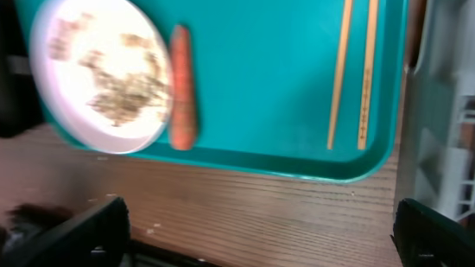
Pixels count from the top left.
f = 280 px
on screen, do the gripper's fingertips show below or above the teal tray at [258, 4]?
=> Below
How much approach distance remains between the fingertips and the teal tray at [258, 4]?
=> Approximately 206 mm
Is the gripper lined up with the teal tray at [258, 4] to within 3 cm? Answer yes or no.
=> No
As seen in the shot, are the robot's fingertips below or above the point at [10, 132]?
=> Below
